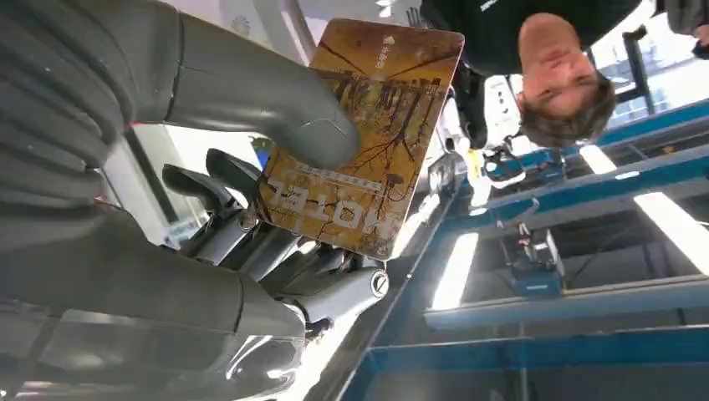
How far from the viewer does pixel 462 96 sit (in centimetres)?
192.1

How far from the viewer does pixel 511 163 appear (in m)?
2.06

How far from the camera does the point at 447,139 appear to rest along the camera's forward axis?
191.2cm

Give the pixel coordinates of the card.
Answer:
(363,137)
